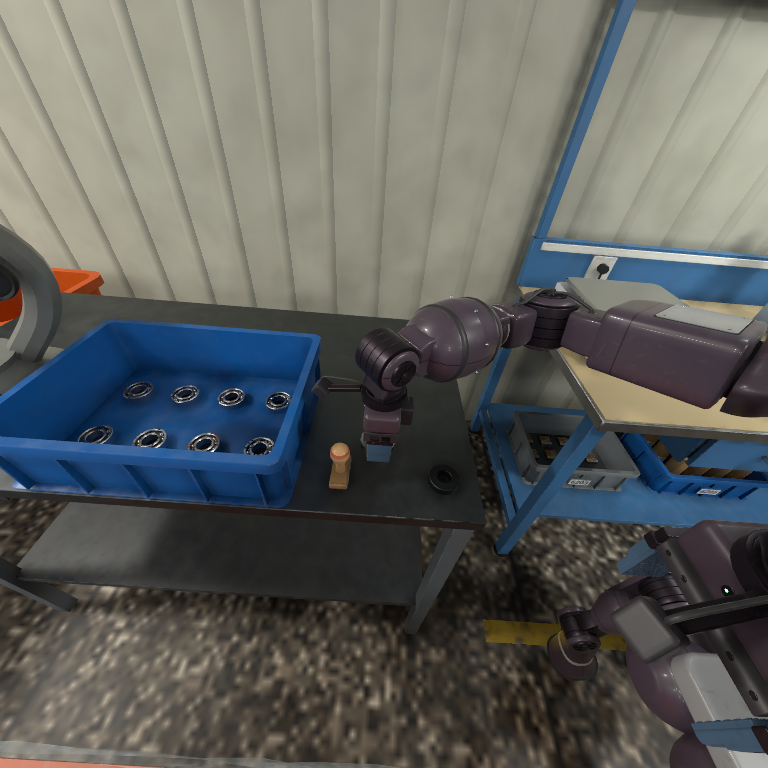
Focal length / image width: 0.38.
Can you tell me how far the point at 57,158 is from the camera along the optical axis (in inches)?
40.37

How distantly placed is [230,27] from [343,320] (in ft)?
2.599

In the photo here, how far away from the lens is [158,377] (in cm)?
69.8

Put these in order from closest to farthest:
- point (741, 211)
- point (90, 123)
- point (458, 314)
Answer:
point (458, 314), point (90, 123), point (741, 211)

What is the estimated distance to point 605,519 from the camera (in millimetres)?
1159

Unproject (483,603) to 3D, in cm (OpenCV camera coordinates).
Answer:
(34.5, 76.1, 110.7)

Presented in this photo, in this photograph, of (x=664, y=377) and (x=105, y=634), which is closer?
(x=664, y=377)

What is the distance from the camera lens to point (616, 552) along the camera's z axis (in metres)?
1.269

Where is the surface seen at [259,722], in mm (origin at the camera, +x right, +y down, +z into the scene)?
(-336, 914, 863)

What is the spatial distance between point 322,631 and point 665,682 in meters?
0.869

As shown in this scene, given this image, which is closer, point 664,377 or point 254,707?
point 664,377

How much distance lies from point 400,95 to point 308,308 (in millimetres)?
760

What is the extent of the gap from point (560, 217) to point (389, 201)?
1.911ft

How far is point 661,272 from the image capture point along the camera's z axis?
3.713 ft

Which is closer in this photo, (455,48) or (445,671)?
(455,48)

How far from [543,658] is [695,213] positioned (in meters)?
1.527

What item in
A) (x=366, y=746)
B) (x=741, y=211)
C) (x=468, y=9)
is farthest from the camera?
(x=741, y=211)

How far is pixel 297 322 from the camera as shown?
0.913 m

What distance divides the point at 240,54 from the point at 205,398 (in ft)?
3.064

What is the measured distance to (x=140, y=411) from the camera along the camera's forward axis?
622 mm

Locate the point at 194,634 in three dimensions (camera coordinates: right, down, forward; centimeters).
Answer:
(-58.9, 77.8, 99.2)

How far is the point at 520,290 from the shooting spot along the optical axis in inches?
45.96

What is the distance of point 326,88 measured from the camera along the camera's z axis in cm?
88.9
